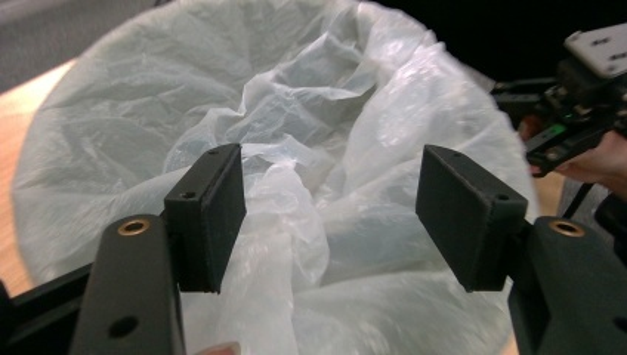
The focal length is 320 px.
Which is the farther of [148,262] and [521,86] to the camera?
[521,86]

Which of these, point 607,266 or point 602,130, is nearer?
point 607,266

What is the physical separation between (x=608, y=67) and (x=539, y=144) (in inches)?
2.87

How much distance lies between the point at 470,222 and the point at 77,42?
163.3 cm

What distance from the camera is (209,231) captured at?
0.254 feet

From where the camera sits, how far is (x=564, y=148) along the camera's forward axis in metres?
0.277

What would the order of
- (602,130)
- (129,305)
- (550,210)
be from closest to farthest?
1. (129,305)
2. (602,130)
3. (550,210)

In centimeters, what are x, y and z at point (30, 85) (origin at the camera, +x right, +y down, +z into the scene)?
(-32.7, -10.7, 36.8)

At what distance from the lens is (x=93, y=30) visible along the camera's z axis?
4.328ft

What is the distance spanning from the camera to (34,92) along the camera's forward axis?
1.193 feet

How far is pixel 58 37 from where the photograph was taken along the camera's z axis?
4.132 ft

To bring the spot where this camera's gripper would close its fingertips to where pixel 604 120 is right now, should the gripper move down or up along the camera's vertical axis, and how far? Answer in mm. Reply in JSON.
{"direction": "up", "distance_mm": 43}

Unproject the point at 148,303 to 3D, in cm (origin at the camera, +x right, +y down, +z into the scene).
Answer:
(-2.7, 2.1, 5.3)

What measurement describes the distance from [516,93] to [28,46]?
1610 millimetres

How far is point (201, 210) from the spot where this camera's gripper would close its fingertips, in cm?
4.7

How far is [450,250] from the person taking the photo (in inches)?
3.60

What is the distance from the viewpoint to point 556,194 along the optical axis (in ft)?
1.342

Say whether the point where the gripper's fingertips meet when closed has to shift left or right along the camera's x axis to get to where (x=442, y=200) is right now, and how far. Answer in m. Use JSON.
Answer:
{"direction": "right", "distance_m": 0.034}

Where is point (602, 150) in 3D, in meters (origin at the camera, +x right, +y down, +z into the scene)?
(0.262, -0.025, 0.289)

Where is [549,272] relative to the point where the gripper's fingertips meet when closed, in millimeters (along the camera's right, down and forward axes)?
(40, 23, -47)

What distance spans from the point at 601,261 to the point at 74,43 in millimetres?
1655

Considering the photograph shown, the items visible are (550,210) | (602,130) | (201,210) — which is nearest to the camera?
(201,210)

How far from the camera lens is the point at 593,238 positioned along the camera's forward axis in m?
0.067

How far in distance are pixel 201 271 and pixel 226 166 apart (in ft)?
0.100

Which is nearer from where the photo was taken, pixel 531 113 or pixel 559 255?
pixel 559 255

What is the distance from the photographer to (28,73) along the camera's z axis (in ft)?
3.741

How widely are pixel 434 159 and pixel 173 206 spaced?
76mm
